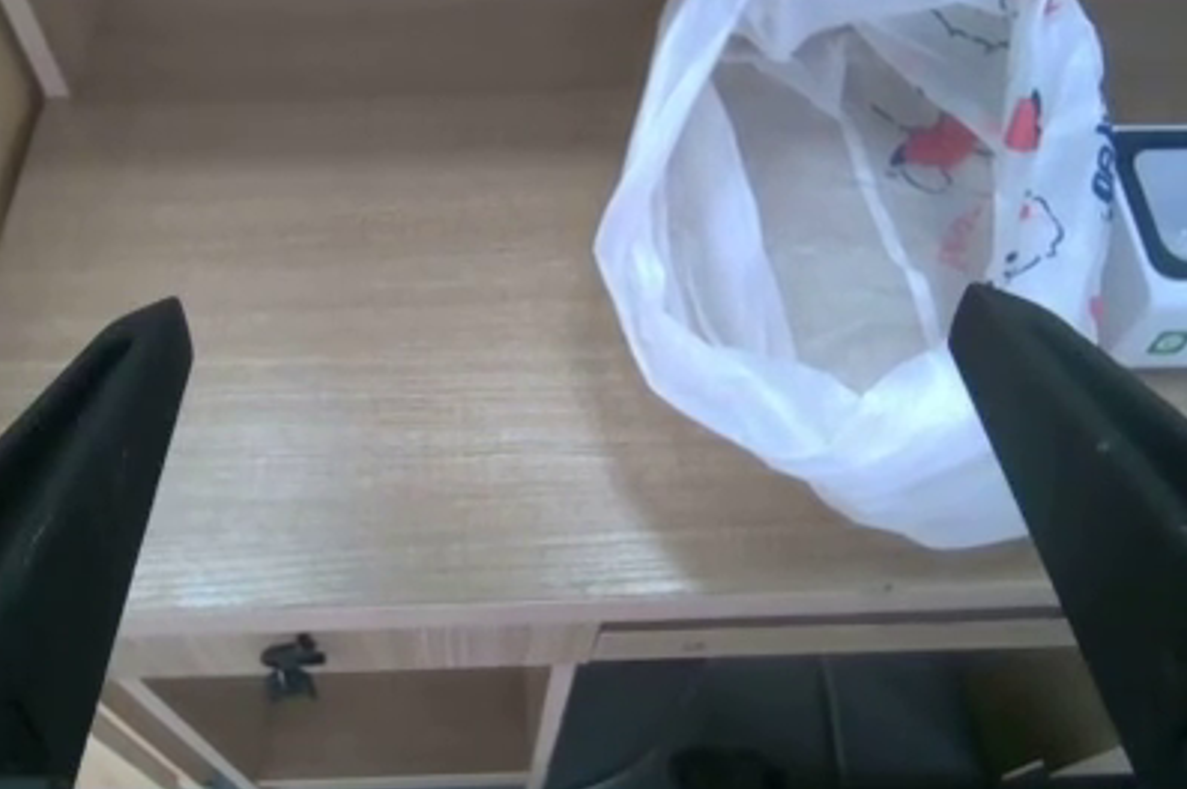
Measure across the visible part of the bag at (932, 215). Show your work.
Real size ≈ 21.4 cm
Opposite edges: (638, 118), (1098, 271)
Size in the image = √((1098 − 638)² + (271 − 118)²) = 485 px
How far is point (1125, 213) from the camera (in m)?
0.480
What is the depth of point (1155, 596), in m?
0.090
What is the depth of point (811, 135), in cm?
58.1
